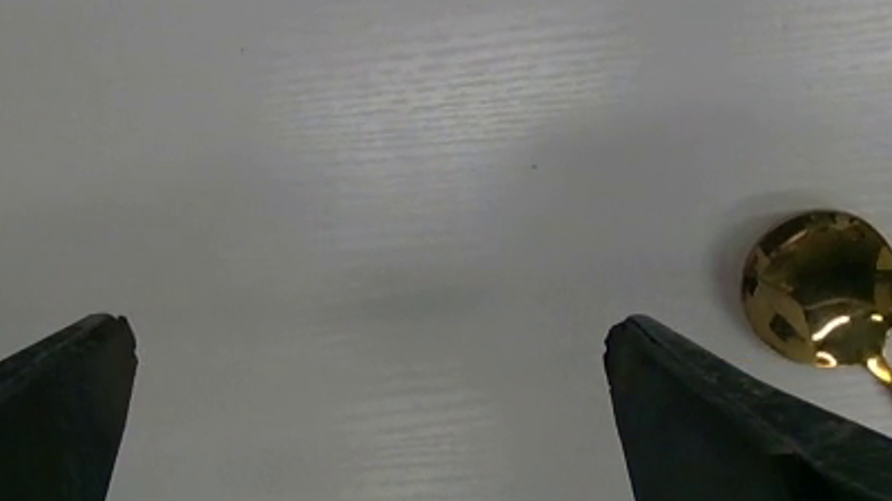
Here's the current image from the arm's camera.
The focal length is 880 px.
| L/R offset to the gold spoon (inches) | 4.3 to the right |
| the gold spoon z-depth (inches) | 8.3 |
